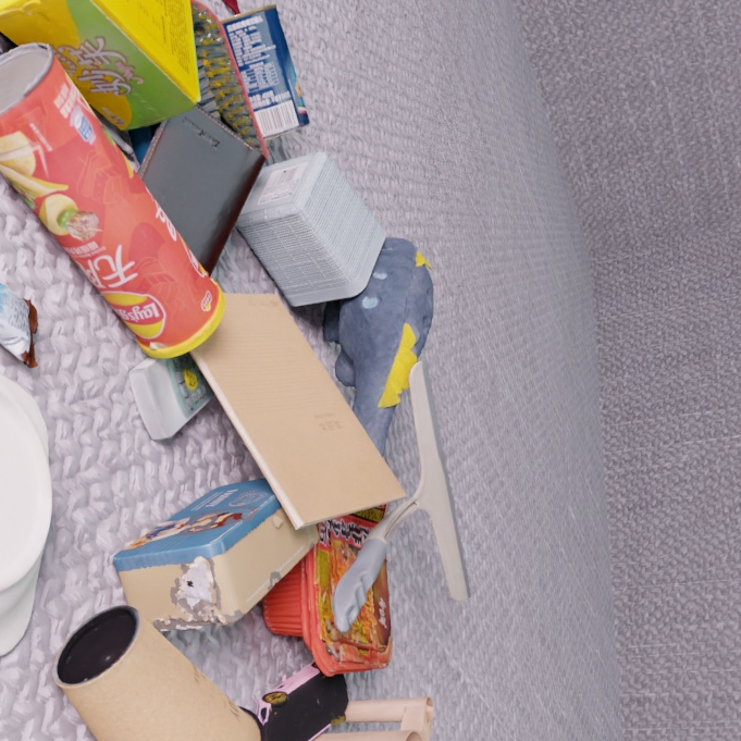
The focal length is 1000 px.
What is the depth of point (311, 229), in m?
0.88
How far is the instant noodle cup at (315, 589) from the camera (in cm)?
87.2
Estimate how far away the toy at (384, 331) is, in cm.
99.1
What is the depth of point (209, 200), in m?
0.74
